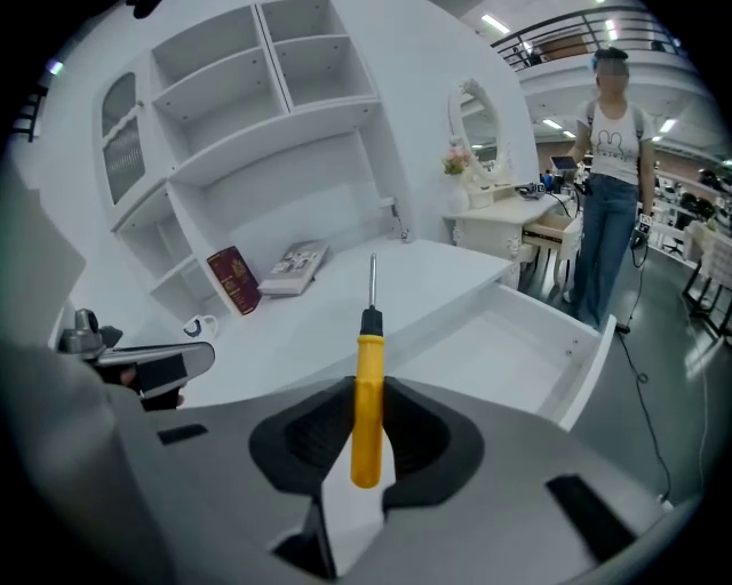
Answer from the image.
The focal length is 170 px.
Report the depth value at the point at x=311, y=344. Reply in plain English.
The point at x=311, y=344 has a depth from the camera of 30.8 cm.
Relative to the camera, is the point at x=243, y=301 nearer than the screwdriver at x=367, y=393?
no
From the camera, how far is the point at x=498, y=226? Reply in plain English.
The point at x=498, y=226 is at a depth of 67.0 cm.
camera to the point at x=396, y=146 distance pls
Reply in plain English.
The depth of the point at x=396, y=146 is 47.8 cm.
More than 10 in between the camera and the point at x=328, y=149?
yes
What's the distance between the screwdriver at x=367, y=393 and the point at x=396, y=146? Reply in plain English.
The screwdriver at x=367, y=393 and the point at x=396, y=146 sit about 67.9 cm from each other.
